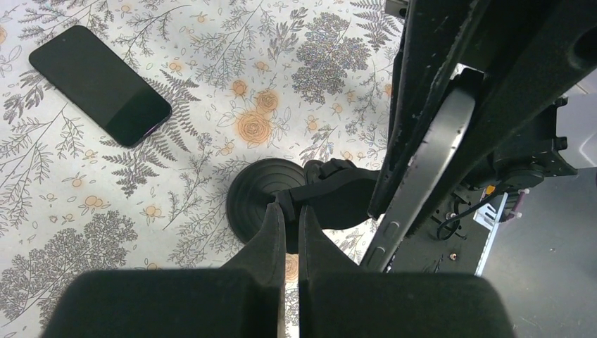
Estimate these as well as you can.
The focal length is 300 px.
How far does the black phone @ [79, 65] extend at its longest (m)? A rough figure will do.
around 0.15 m

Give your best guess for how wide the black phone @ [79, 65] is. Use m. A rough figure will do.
around 0.07 m

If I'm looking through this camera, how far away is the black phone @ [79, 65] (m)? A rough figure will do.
around 0.34 m

